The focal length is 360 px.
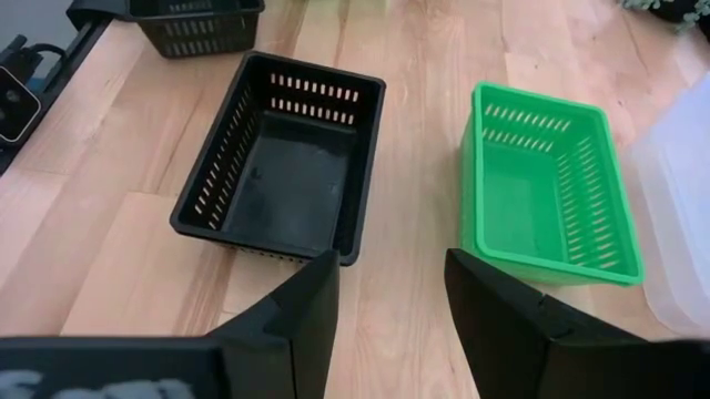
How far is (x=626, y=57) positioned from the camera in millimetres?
434

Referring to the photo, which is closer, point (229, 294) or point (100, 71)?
point (229, 294)

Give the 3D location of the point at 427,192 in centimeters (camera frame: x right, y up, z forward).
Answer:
(5.9, 0.8, 30.7)

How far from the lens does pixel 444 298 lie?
0.266 metres

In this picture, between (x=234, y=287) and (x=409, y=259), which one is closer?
(x=234, y=287)

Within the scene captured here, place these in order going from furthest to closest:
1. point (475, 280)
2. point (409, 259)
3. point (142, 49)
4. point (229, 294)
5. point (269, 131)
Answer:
point (142, 49) → point (269, 131) → point (409, 259) → point (229, 294) → point (475, 280)

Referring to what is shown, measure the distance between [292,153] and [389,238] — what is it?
108 mm

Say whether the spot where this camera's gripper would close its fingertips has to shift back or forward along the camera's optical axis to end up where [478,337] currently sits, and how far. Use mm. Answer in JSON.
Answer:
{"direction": "back", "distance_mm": 26}

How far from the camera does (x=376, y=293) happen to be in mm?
261

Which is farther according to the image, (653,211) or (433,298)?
(653,211)

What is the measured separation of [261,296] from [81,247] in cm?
12.9

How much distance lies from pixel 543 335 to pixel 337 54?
14.15 inches

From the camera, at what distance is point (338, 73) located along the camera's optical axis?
0.928ft

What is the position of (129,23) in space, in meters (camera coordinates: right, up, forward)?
(-0.226, 0.176, 0.354)

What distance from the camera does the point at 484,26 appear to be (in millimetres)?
426

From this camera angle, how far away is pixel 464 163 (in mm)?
304

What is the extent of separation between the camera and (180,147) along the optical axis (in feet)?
0.971

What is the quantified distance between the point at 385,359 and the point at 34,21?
0.445 metres

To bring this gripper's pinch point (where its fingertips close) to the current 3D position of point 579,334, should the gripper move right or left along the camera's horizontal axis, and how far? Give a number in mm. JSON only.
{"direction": "right", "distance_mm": 26}

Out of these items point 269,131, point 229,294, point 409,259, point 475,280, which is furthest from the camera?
point 269,131

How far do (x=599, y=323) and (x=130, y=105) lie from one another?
358 mm

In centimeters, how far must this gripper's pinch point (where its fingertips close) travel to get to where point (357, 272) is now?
16.1

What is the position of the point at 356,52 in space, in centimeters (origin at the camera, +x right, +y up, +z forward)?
(-0.1, 15.5, 37.6)

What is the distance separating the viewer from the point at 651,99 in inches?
15.87

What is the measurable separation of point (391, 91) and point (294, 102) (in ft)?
0.336

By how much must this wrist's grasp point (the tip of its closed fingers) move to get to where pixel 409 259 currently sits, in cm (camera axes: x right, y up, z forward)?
(2.9, -2.6, 16.7)

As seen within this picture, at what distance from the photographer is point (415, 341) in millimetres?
248
